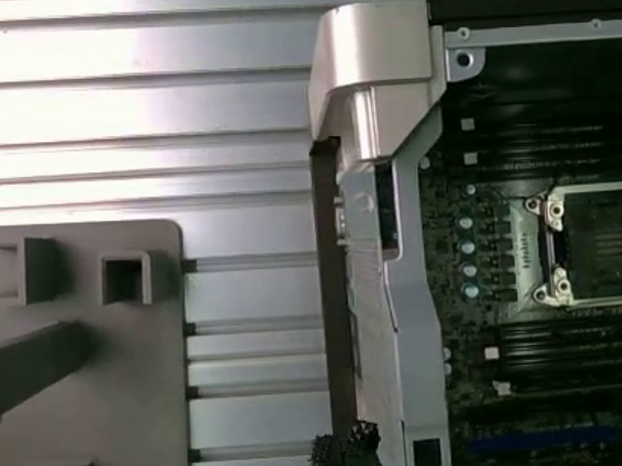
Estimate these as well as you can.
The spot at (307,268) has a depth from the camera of 38.3 centimeters.
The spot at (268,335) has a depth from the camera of 38.1 centimeters.
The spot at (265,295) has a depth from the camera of 38.1 centimeters.
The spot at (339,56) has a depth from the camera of 21.8 centimeters.
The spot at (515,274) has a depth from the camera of 36.7 centimeters.
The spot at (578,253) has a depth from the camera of 36.8 centimeters.
